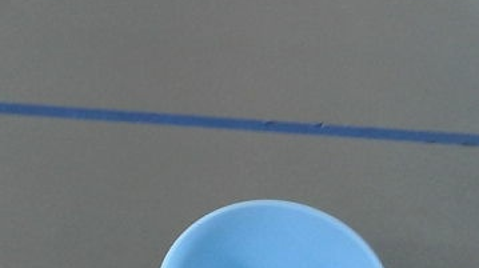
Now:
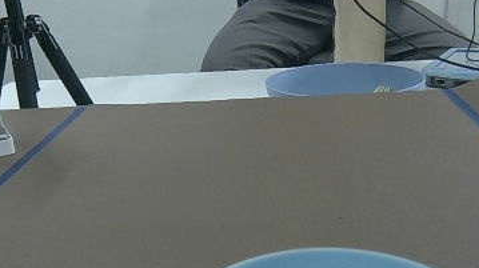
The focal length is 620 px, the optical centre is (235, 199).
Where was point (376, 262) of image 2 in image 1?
moved
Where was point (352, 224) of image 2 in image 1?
[313, 54]
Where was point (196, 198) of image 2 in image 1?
[168, 0]
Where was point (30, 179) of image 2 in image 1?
out of view
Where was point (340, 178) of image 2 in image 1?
out of view
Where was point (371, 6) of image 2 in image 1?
out of view
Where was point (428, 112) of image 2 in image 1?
out of view
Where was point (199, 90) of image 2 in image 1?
out of view
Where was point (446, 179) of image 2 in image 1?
[407, 3]
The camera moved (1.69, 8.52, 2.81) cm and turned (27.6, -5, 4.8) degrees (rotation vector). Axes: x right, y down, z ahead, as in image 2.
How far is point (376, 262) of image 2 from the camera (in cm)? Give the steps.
In image 1: it moved, so can't triangulate
Depth by eye ≈ 17.2 cm
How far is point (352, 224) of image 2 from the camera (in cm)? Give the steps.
In image 1: (313, 54)
Lens distortion: small
Corrected for the turn = (313, 54) rotated by (-27.6, 5, -4.8) degrees = (370, 350)
Shift in y = 350 − 224 = 126 px
Pixels from centre = 350 − 199 = 151 px
Depth = (focal length × move down − pixels from centre × move ahead) / shift = (620 × 8.52 − 151 × 2.81) / 126 = (5282.4 − 424.31) / 126 = 4858.09 / 126 = 38.6 cm
